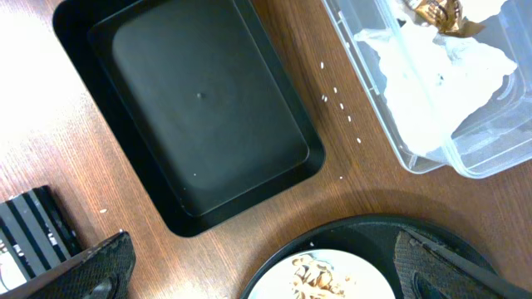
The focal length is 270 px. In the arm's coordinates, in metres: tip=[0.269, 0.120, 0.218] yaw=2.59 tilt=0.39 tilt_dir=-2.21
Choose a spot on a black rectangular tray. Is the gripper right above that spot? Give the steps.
Black rectangular tray: at (174, 58)
Going straight down, the gripper lands at: (258, 165)
Offset right in the image ~ -0.097 m
Offset up in the image ~ 0.123 m
Image right, in the arm's axes = (cos(yaw), sin(yaw)) = (cos(2.59), sin(2.59)) = (-0.852, 0.524)
Image up, in the arm's axes = (-sin(yaw), cos(yaw)) = (-0.524, -0.852)
Move = offset right * image right + offset up * image up = -0.097 * (-0.852, 0.524) + 0.123 * (-0.524, -0.852) = (0.018, -0.156) m
New position = tip + move = (0.269, 0.120) + (0.018, -0.156) = (0.287, -0.036) m
Length of the move = sqrt(0.018**2 + (-0.156)**2) = 0.157 m
Lined up (within 0.02 m)? 0.157 >= 0.02, so no
